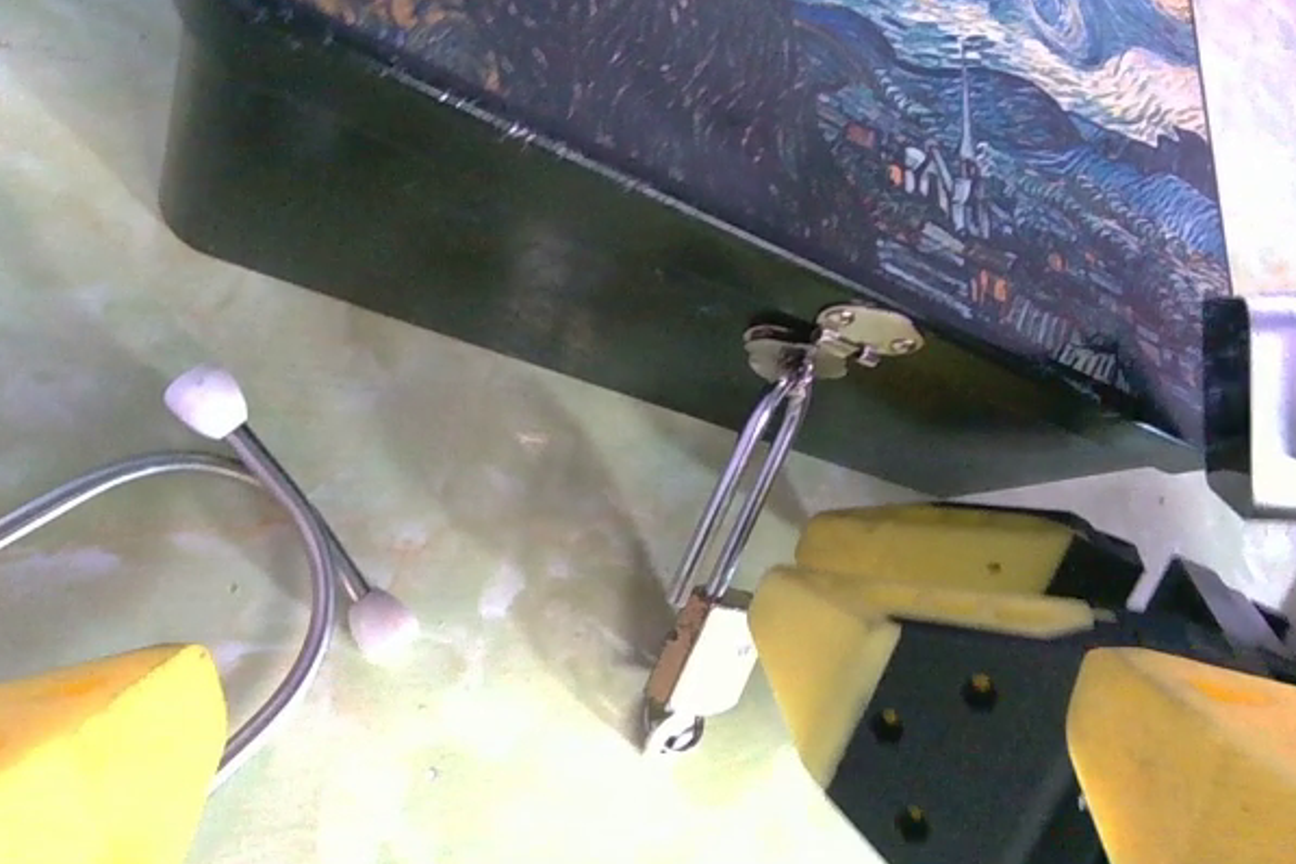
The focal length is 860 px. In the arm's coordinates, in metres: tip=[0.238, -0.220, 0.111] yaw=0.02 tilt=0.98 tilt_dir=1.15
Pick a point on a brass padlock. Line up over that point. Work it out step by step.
Brass padlock: pixel (704, 665)
Where the gripper would land: (400, 648)
Gap right in the image ≈ 0.066 m
Gap up in the image ≈ -0.001 m
Image right, in the arm's axes = (cos(yaw), sin(yaw)) = (cos(0.02), sin(0.02)) = (1.000, 0.020)
Image up, in the arm's axes = (-sin(yaw), cos(yaw)) = (-0.020, 1.000)
Move = gap right · image right + gap up · image up = 0.066 · (1.000, 0.020) + (-0.001) · (-0.020, 1.000) = (0.066, 0.000) m
Target = tip + move = (0.238, -0.220) + (0.066, 0.000) = (0.304, -0.220) m
Distance to move = √(0.066² + 0.000²) = 0.066 m
Lined up before moving (within 0.02 m)? 0.066 ≥ 0.02, so no
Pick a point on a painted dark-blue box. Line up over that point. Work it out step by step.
Painted dark-blue box: pixel (656, 24)
Where the gripper would land: (400, 648)
Gap right in the image ≈ 0.006 m
Gap up in the image ≈ 0.094 m
Image right, in the arm's axes = (cos(yaw), sin(yaw)) = (cos(0.02), sin(0.02)) = (1.000, 0.020)
Image up, in the arm's axes = (-sin(yaw), cos(yaw)) = (-0.020, 1.000)
Move = gap right · image right + gap up · image up = 0.006 · (1.000, 0.020) + 0.094 · (-0.020, 1.000) = (0.004, 0.094) m
Target = tip + move = (0.238, -0.220) + (0.004, 0.094) = (0.242, -0.126) m
Distance to move = √(0.004² + 0.094²) = 0.094 m
Lined up before moving (within 0.02 m)? 0.094 ≥ 0.02, so no
